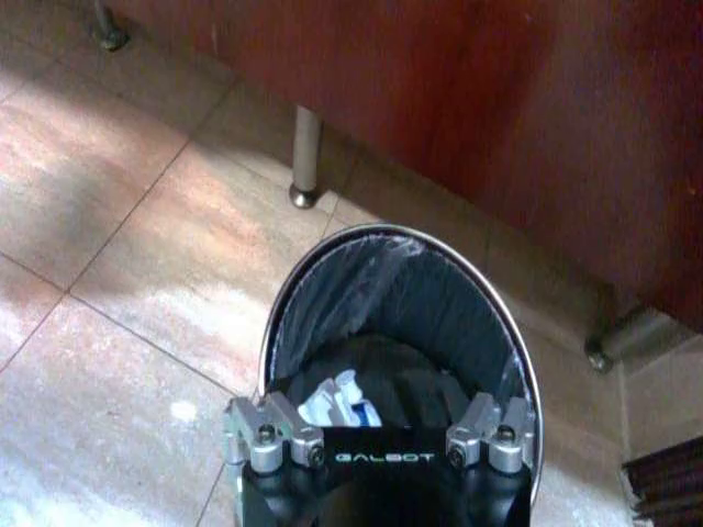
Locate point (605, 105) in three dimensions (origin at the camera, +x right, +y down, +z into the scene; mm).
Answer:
(264, -129, 371)

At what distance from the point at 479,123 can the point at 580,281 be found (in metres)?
0.473

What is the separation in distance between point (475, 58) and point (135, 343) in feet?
1.762

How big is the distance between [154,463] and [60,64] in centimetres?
65.2

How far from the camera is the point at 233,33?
0.483m

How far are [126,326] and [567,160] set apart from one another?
620mm

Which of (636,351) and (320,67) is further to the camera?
(636,351)

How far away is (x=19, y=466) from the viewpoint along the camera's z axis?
439mm

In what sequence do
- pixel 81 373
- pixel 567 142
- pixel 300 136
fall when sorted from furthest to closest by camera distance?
pixel 300 136 > pixel 81 373 > pixel 567 142

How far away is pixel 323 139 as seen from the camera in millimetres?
766

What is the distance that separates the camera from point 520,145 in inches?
16.77

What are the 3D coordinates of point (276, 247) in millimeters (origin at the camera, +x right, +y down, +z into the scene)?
(-138, -31, 641)

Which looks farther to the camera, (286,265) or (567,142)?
(286,265)

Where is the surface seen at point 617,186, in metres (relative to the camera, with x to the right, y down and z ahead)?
(0.307, -0.074, 0.412)

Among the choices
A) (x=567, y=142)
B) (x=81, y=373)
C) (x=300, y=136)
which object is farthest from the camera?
(x=300, y=136)

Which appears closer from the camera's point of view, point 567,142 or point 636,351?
point 567,142

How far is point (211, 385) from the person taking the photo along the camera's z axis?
20.51 inches

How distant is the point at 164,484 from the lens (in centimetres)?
45.9

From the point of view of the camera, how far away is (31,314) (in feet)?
1.687

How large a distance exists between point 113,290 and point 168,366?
13.4 centimetres

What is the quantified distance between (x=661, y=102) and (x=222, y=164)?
0.657m

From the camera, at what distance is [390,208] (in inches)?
28.71

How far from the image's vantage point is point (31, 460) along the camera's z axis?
1.454ft
